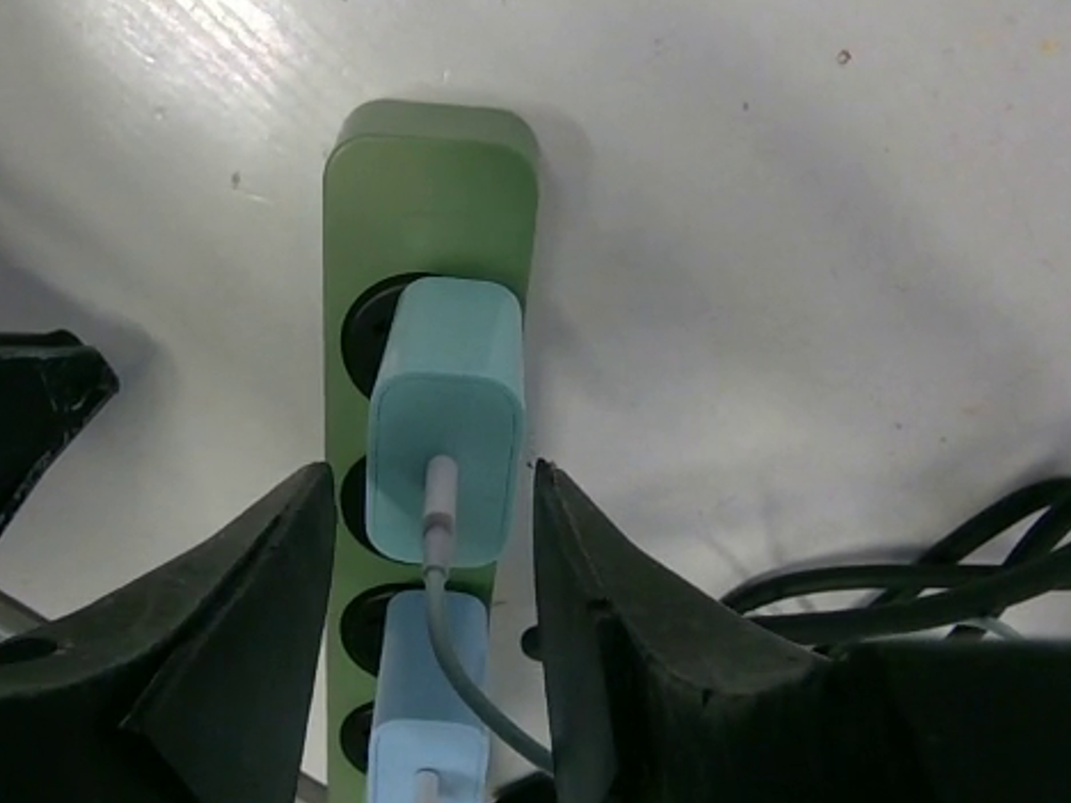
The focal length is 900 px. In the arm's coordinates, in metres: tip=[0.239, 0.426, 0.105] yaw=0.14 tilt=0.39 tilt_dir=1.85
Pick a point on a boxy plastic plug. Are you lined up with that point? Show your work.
Boxy plastic plug: pixel (445, 387)
Where the gripper would land: (435, 454)
Error right in the image ≈ 0.002 m
Error up in the image ≈ 0.012 m
Image right, in the arm's axes = (cos(yaw), sin(yaw)) = (cos(0.14), sin(0.14)) = (0.990, 0.140)
Image up, in the arm's axes = (-sin(yaw), cos(yaw)) = (-0.140, 0.990)
Move = error right · image right + error up · image up = 0.002 · (0.990, 0.140) + 0.012 · (-0.140, 0.990) = (0.000, 0.012) m
Target = tip + move = (0.239, 0.426) + (0.000, 0.012) = (0.239, 0.438) m
Length of the move = √(0.000² + 0.012²) = 0.012 m
Lined up (within 0.02 m)? 0.012 < 0.02, so yes
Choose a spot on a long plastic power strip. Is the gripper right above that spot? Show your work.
Long plastic power strip: pixel (429, 161)
Where the gripper would land: (435, 454)
Error right in the image ≈ -0.005 m
Error up in the image ≈ 0.038 m
Image right, in the arm's axes = (cos(yaw), sin(yaw)) = (cos(0.14), sin(0.14)) = (0.990, 0.140)
Image up, in the arm's axes = (-sin(yaw), cos(yaw)) = (-0.140, 0.990)
Move = error right · image right + error up · image up = -0.005 · (0.990, 0.140) + 0.038 · (-0.140, 0.990) = (-0.010, 0.037) m
Target = tip + move = (0.239, 0.426) + (-0.010, 0.037) = (0.229, 0.463) m
Length of the move = √((-0.010)² + 0.037²) = 0.038 m
Lined up (within 0.02 m)? 0.038 ≥ 0.02, so no
